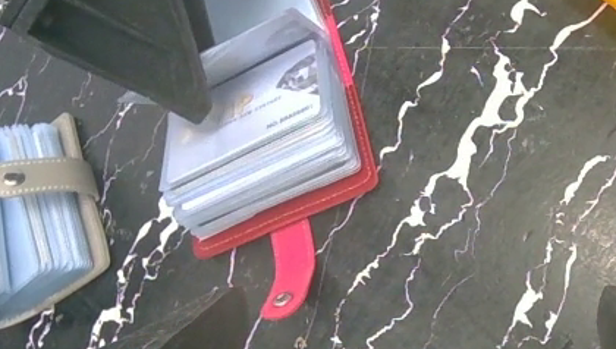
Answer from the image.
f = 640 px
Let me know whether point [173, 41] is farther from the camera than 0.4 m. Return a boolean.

False

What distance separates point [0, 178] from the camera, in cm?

Its depth is about 36.0 cm.

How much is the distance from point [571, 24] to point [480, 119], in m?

~0.060 m

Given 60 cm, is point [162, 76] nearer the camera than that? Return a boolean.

True

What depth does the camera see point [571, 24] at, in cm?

Close to 27.8 cm.

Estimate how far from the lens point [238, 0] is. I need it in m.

Somewhere near 0.343 m.

